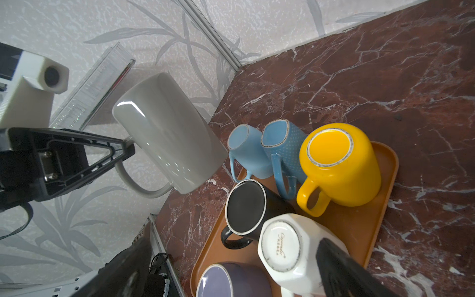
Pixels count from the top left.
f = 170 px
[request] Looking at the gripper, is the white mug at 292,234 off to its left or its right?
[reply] right
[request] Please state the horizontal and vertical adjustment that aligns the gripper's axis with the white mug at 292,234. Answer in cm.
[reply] 6.6 to the right, then 6.5 down
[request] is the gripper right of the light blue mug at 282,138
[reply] No.
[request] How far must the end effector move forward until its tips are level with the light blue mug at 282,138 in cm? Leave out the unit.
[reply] 17.0
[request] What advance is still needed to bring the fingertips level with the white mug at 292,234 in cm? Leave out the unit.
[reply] 5.6
